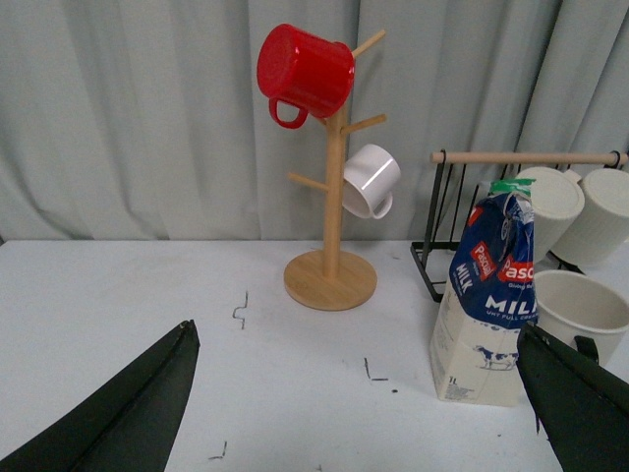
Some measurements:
camera to the milk located at (488, 306) distance pls
Give it in millimeters.

~307 millimetres

Where along the depth axis is the cup located at (582, 308), counting from the camera? Give it in millimeters.

~422 millimetres

Let me check the distance from the milk located at (488, 306) to the point at (276, 89). Give it in millimeters.

~259 millimetres

